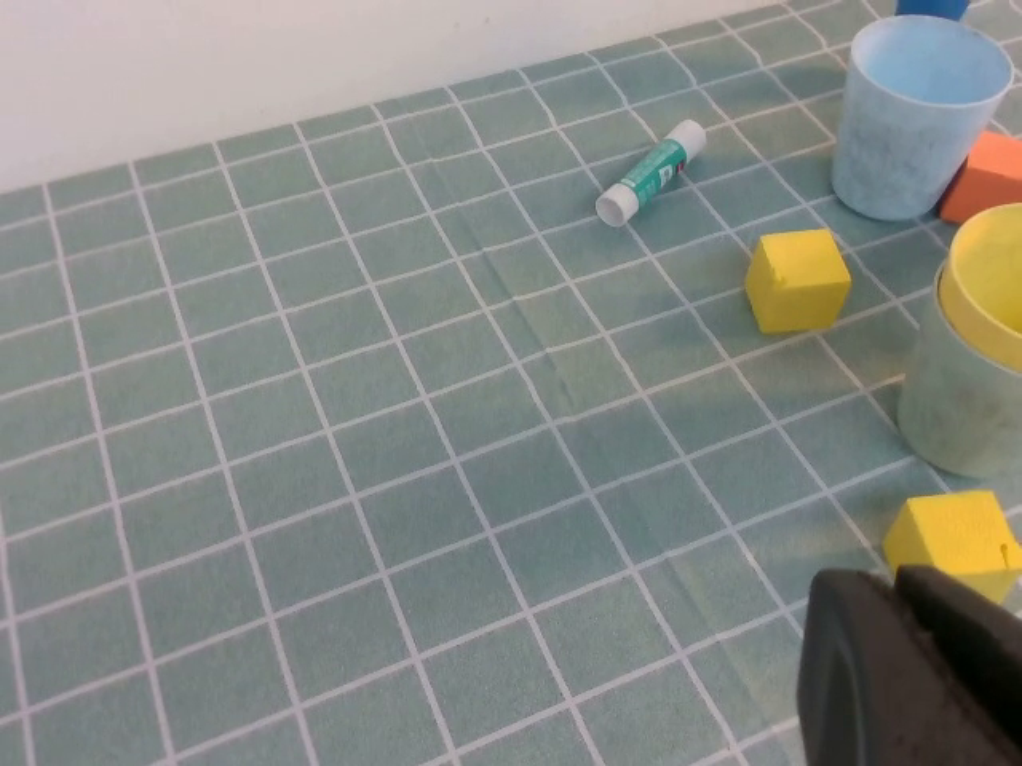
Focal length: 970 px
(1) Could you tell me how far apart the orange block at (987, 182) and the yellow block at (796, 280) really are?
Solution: ~5.3 in
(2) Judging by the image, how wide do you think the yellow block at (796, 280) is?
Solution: ~2.0 in
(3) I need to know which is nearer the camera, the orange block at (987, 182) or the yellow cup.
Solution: The yellow cup
